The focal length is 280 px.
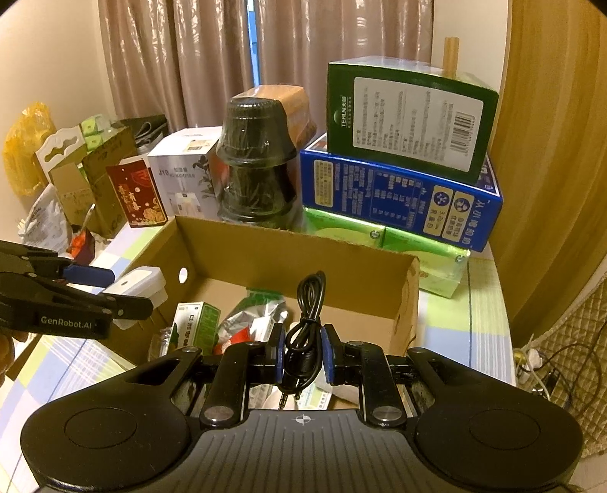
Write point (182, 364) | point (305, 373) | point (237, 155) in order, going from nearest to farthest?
point (182, 364) < point (305, 373) < point (237, 155)

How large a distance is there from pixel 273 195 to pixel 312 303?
317 mm

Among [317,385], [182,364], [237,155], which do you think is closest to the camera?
[182,364]

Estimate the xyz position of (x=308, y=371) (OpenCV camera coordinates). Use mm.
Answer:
(2, 55, 117)

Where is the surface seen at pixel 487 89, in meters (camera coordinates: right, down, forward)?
(0.198, -0.173, 0.228)

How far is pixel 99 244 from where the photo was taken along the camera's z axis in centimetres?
97.9

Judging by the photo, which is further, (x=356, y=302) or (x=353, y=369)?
(x=356, y=302)

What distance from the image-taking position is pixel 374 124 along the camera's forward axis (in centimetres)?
31.9

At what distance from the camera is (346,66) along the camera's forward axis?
0.285 metres

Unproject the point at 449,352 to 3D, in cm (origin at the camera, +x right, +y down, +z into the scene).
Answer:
(20.5, 14.5, 34.4)

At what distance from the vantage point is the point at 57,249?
858 mm

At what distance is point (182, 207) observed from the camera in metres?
0.512

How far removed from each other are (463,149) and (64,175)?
1.331 meters

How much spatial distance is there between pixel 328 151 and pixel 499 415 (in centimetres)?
36.9

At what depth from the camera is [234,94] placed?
1.299 meters

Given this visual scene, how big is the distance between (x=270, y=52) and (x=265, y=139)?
1091mm

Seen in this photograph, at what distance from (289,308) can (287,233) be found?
0.124m

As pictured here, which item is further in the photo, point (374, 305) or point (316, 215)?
point (316, 215)

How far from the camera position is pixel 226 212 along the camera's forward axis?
46.7 centimetres

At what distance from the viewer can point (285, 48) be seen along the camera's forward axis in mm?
1126

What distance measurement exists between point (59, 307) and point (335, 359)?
0.499ft

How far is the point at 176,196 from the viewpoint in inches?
19.55

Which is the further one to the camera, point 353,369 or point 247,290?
point 247,290
